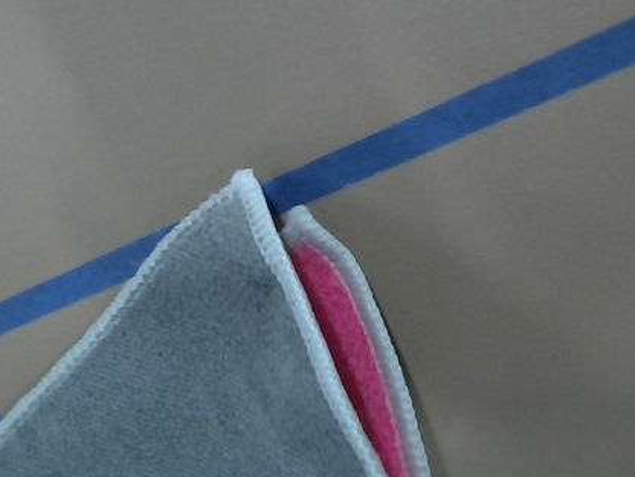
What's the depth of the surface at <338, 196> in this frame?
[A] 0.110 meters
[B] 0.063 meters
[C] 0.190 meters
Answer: C
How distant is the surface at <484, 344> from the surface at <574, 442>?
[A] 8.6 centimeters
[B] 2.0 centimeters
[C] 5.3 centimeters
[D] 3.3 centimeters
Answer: D
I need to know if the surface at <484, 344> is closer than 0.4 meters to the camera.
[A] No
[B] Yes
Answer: B
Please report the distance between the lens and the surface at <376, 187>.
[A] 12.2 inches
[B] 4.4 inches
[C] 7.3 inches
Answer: C
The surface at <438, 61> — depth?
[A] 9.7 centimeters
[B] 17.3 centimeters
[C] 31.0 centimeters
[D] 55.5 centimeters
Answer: B
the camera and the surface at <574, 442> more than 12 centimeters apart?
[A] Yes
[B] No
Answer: A
